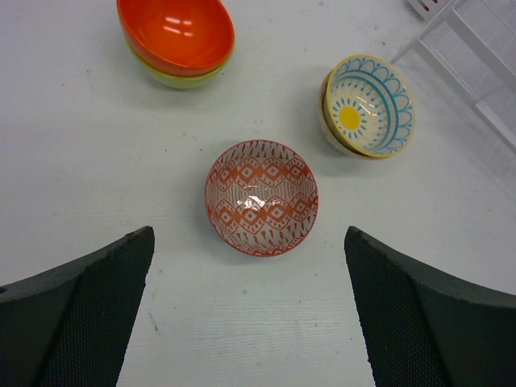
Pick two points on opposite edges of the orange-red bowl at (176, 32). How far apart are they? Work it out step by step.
Physical size ~ 10.8 cm
Opposite edges: (126, 38), (234, 38)
Size in the image = 234 - 126 = 108 px
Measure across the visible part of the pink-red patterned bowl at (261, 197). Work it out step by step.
Physical size ~ 11.7 cm
Opposite edges: (261, 139), (261, 256)
Size in the image = 256 - 139 = 117 px
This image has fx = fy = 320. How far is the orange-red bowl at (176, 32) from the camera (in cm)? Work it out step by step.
Distance = focal length * physical size / size in the image = 320 * 10.8 / 108 = 32.0 cm
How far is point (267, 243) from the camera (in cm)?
33.0
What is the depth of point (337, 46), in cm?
43.6
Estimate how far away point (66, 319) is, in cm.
8.3
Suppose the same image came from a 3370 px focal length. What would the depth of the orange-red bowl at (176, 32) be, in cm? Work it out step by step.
Distance = focal length * physical size / size in the image = 3370 * 10.8 / 108 = 337.0 cm
